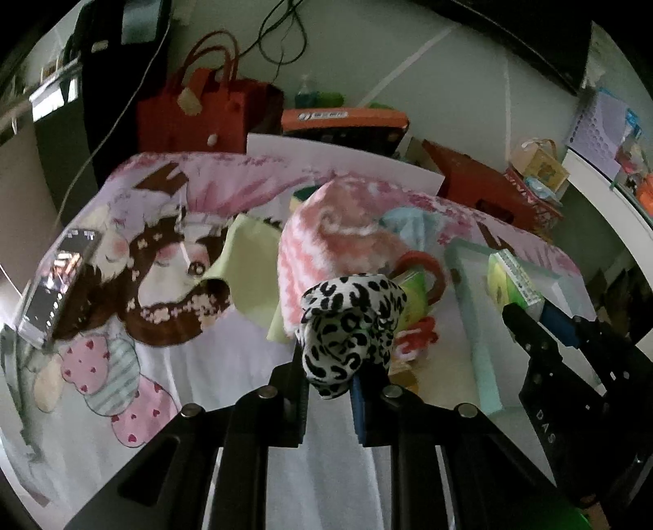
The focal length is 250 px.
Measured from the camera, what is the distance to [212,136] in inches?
16.44

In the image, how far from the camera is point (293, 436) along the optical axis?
0.211 feet

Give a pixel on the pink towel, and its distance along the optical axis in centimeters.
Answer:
(326, 237), 17.6 centimeters

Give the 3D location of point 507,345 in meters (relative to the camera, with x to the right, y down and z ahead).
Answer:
(0.219, 0.079, 0.238)

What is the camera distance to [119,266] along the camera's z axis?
0.671ft

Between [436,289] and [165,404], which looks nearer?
[165,404]

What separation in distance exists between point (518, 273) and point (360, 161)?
0.378 metres

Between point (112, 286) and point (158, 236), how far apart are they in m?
0.082

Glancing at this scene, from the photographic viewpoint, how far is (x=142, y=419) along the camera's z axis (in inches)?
5.12

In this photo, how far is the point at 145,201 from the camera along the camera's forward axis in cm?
26.8

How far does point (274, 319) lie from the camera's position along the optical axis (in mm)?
190

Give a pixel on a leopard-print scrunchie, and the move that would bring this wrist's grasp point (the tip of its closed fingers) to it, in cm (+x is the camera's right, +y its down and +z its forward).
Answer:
(351, 321), offset (1.0, -1.9, -3.7)

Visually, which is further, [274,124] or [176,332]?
[274,124]

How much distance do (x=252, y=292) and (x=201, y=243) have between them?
0.313 feet

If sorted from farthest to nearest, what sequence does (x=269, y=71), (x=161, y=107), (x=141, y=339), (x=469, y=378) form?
(x=269, y=71)
(x=161, y=107)
(x=469, y=378)
(x=141, y=339)

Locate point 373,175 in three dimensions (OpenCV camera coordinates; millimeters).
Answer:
(93, -205, 456)

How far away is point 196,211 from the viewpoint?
0.926 ft

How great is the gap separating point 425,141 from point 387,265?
63.5cm

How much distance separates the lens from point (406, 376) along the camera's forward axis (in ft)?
0.593

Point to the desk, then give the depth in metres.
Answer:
(228,367), 0.176 metres
